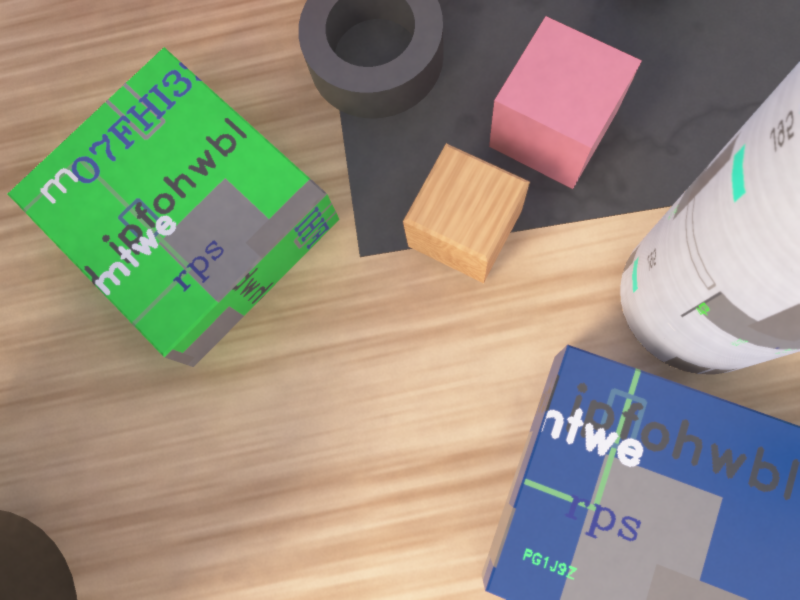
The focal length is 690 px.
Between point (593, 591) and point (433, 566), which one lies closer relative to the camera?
point (593, 591)

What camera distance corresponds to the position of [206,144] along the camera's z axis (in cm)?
23.2

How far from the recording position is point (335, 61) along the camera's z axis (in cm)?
24.3

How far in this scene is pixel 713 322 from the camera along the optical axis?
0.570 feet

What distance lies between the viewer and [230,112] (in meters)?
0.234

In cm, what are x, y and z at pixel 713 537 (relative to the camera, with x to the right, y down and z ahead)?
(8.7, 6.6, 19.2)

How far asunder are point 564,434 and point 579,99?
10.4cm

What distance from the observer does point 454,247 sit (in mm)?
216

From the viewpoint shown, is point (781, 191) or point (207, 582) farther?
point (207, 582)

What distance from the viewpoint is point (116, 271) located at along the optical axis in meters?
0.225

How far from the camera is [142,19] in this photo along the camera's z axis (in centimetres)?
27.6

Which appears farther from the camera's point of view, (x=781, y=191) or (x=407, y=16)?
(x=407, y=16)

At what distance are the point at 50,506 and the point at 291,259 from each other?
11.8 cm

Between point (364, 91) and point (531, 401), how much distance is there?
0.121 m

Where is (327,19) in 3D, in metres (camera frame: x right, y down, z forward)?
(-0.026, -0.100, 0.248)

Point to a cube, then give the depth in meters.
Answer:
(465, 212), 0.216 meters

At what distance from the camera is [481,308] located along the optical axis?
24.1 cm

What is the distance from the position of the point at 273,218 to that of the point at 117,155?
0.060m
